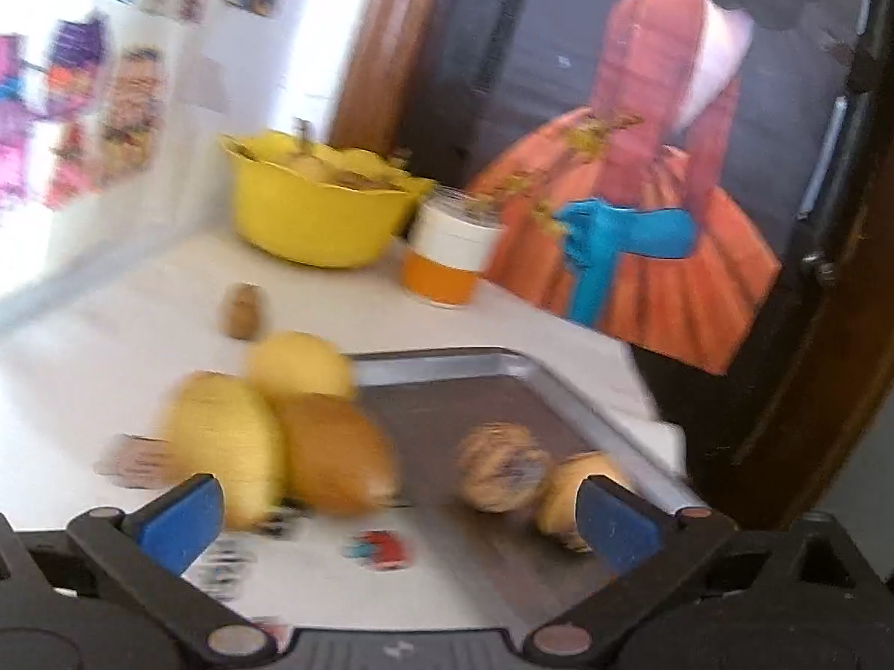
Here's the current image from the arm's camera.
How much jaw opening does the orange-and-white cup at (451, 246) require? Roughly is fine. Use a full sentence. The physical width of the orange-and-white cup at (451, 246) comes out to 3 in.
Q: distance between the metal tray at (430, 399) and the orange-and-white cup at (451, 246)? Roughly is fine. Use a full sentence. The straight-line distance between the metal tray at (430, 399) and the orange-and-white cup at (451, 246) is 7 in.
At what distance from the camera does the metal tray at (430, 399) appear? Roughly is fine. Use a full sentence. The camera sees the metal tray at (430, 399) at a depth of 15 in.
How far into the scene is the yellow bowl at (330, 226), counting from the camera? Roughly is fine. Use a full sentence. The distance between the lens and the yellow bowl at (330, 226) is 19 in.
